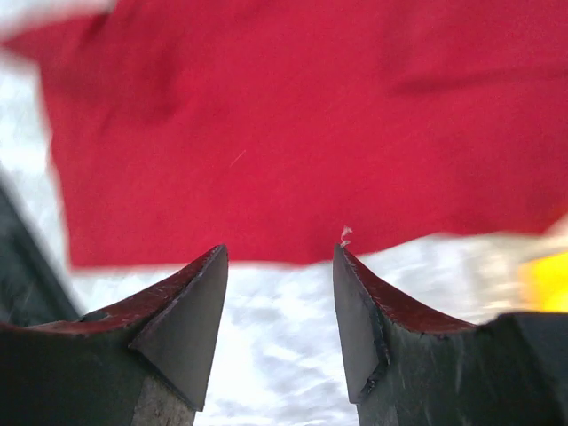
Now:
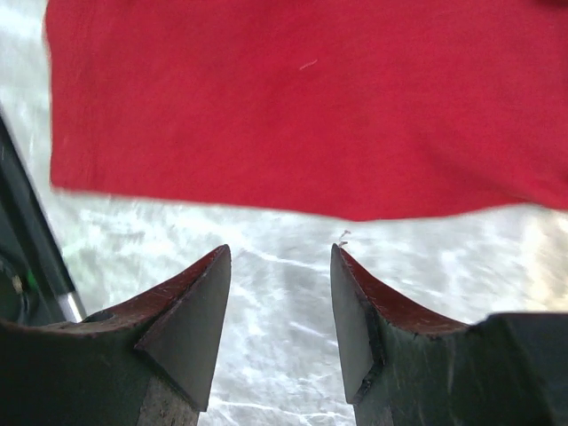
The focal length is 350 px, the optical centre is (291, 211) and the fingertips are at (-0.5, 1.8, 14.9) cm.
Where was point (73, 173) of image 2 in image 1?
[86, 255]
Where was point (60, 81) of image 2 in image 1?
[69, 190]
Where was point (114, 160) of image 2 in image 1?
[115, 239]
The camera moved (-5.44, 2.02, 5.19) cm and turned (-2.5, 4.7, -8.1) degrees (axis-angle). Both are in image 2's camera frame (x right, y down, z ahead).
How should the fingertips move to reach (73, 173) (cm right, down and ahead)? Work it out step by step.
Same point in image 1: (86, 255)
Lens distortion: small
With the camera's turn undone = (86, 255) rotated by (2.5, -4.7, 8.1) degrees = (43, 209)
Shift in y = 209 - 173 = 36 px
Pixels from centre = 209 - 211 = -2 px
Depth = (focal length * move down - pixels from centre * move ahead) / shift = (350 * 2.02 - (-2) * 5.19) / 36 = (707 - (-10.38)) / 36 = 717.38 / 36 = 19.9 cm
Right of the camera = (x - centre x) * depth / focal length = (73 - 291) * 19.9 / 350 = -12.4 cm
Down from the camera = (y - centre y) * depth / focal length = (173 - 211) * 19.9 / 350 = -2.2 cm
From the fingertips = (right, down, depth) - fingertips = (-12.4, -2.2, 19.9) - (-0.5, 1.8, 14.9) = (-11.9, -4.0, 5.0) cm
Between the fingers? no
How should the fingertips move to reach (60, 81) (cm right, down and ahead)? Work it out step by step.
Same point in image 1: (69, 190)
Lens distortion: small
With the camera's turn undone = (69, 190) rotated by (2.5, -4.7, 8.1) degrees = (32, 138)
Shift in y = 138 - 81 = 57 px
Pixels from centre = 138 - 211 = -73 px
Depth = (focal length * move down - pixels from centre * move ahead) / shift = (350 * 2.02 - (-73) * 5.19) / 57 = (707 - (-378.87)) / 57 = 1085.87 / 57 = 19.1 cm
Right of the camera = (x - centre x) * depth / focal length = (60 - 291) * 19.1 / 350 = -12.6 cm
Down from the camera = (y - centre y) * depth / focal length = (81 - 211) * 19.1 / 350 = -7.1 cm
From the fingertips = (right, down, depth) - fingertips = (-12.6, -7.1, 19.1) - (-0.5, 1.8, 14.9) = (-12.1, -8.9, 4.2) cm
Between the fingers? no
